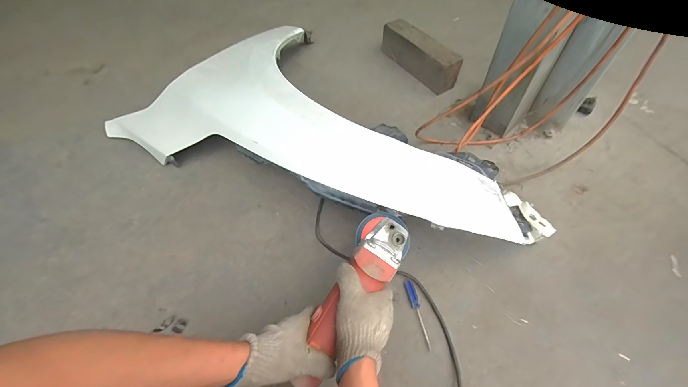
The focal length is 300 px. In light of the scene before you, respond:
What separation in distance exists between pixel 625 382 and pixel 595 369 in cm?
4.2

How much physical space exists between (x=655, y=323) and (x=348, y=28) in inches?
46.92

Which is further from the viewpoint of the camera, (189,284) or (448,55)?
(448,55)

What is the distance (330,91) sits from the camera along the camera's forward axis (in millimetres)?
951

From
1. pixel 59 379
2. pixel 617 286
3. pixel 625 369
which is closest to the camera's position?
pixel 59 379

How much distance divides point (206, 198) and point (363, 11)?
0.99 m

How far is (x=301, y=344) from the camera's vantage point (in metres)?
0.38

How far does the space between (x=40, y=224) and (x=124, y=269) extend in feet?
0.95

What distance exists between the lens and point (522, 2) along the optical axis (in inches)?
21.72

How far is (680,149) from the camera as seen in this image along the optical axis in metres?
0.72

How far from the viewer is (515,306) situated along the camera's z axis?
54.2cm

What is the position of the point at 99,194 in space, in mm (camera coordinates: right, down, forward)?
(-626, 3, 756)

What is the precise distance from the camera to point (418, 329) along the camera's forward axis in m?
0.53

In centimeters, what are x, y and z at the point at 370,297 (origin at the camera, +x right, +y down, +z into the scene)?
(3.5, 14.0, 39.7)

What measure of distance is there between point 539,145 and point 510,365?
53.6cm

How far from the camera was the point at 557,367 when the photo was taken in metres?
0.48

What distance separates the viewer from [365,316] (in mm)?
373

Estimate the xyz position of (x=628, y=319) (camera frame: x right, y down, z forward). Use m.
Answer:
(0.497, 0.220, 0.517)

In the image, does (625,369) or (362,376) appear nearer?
(362,376)

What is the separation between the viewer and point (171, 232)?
2.272 ft

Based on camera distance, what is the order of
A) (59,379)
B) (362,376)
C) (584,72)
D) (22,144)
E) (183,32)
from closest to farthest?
(59,379) < (362,376) < (584,72) < (22,144) < (183,32)

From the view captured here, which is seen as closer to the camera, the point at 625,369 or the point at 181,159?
the point at 625,369

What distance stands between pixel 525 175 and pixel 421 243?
0.31 m
